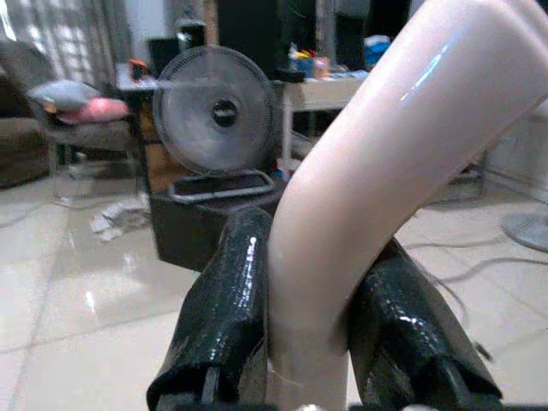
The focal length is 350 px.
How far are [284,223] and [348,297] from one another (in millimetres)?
19

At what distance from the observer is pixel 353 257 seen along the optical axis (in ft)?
0.209

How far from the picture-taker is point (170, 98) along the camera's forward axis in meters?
1.109

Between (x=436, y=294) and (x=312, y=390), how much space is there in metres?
0.038

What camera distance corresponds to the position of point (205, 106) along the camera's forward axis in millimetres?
1153

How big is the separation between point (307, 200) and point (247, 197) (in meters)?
1.212

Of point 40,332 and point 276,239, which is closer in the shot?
point 276,239

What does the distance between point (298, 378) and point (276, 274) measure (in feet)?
0.088

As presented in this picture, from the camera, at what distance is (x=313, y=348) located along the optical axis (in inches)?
2.90

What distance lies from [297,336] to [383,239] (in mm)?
27

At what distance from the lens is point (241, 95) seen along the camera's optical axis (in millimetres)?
1194

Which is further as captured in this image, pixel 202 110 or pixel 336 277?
pixel 202 110

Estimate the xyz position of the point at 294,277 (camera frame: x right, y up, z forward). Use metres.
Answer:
(0.004, -0.015, 0.067)

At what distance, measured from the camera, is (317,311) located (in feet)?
0.225

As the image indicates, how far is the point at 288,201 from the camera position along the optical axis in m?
0.068

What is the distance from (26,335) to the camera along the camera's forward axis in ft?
3.512

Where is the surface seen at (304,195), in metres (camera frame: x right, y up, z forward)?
(0.006, 0.001, 0.065)

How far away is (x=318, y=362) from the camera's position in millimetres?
76

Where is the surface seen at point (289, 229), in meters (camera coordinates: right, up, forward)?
(0.003, -0.005, 0.067)

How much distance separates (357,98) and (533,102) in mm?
59

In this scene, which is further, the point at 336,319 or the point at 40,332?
the point at 40,332
